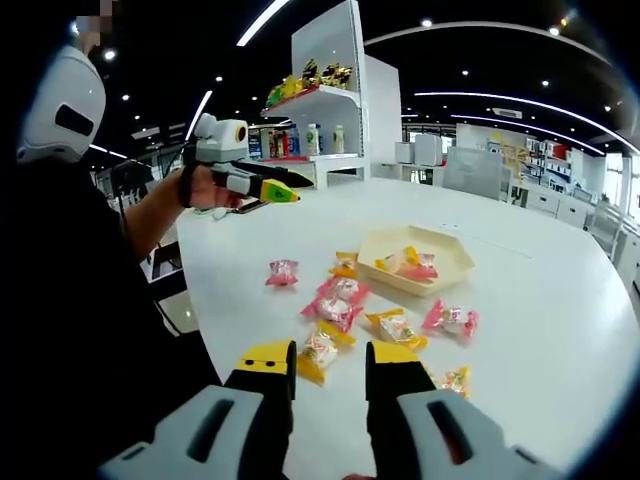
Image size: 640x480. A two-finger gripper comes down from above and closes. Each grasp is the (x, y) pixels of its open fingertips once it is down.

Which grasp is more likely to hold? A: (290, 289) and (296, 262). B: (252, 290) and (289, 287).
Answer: A

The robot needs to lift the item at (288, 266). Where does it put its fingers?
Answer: [[266, 277], [302, 274]]

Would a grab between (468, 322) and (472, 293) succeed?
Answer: No

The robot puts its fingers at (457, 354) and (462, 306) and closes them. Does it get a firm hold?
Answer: Yes

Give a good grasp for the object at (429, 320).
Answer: [[420, 315], [481, 331]]

